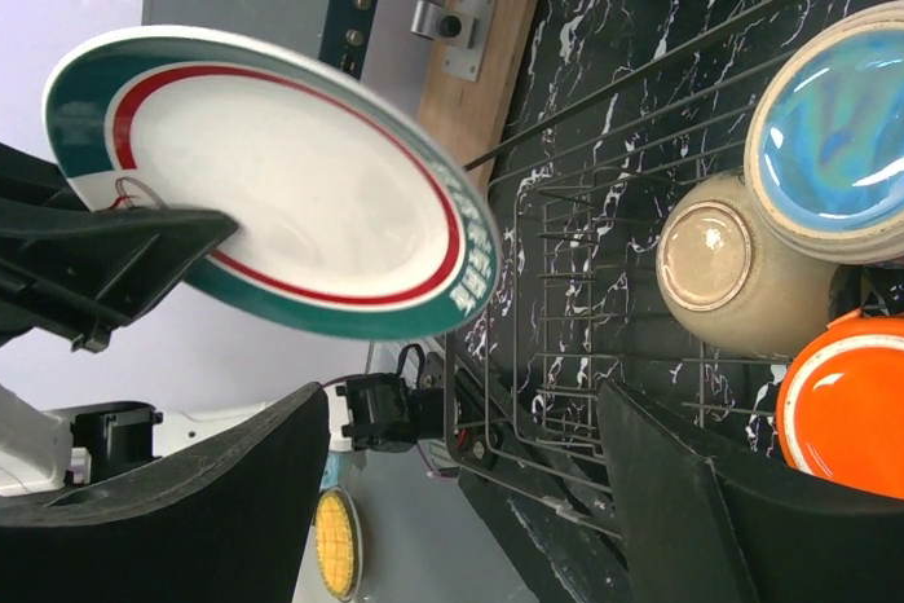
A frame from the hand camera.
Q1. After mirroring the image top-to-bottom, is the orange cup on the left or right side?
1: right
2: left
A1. 1: right

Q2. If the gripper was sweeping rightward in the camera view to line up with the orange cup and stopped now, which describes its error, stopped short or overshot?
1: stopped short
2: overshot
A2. 1: stopped short

